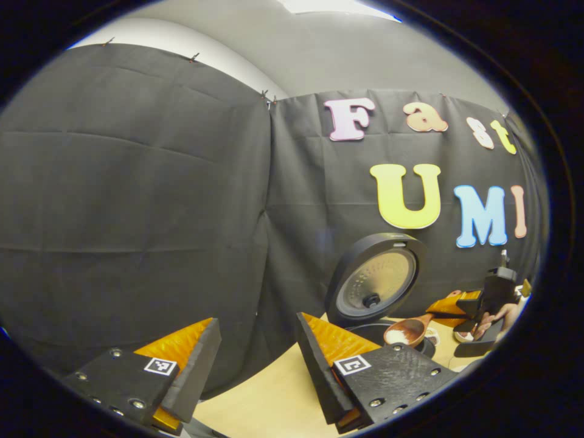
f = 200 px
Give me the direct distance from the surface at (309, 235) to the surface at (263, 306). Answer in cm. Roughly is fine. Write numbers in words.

Fifty-one centimetres

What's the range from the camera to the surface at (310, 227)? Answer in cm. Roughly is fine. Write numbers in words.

Ninety centimetres

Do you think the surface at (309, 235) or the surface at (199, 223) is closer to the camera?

The surface at (199, 223)

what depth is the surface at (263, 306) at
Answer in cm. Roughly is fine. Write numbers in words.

Ninety-four centimetres

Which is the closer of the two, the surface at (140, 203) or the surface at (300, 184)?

The surface at (140, 203)

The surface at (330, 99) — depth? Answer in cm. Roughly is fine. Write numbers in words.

Ninety-eight centimetres

